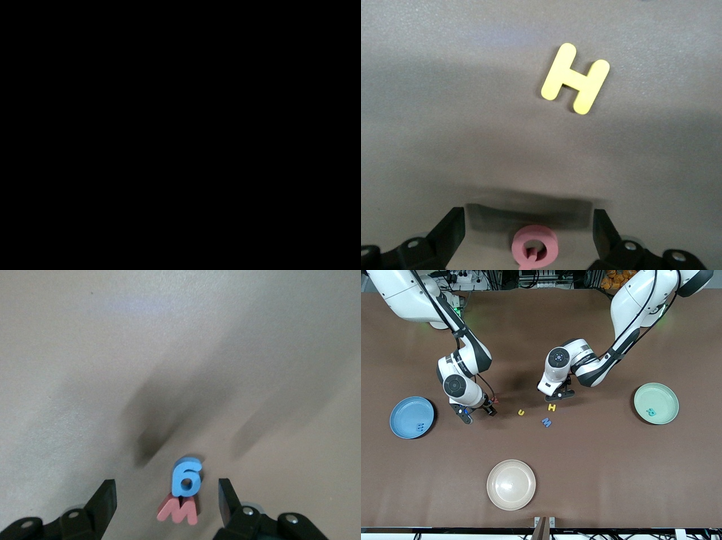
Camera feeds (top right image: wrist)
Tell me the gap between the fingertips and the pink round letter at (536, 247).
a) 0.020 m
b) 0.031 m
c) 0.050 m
a
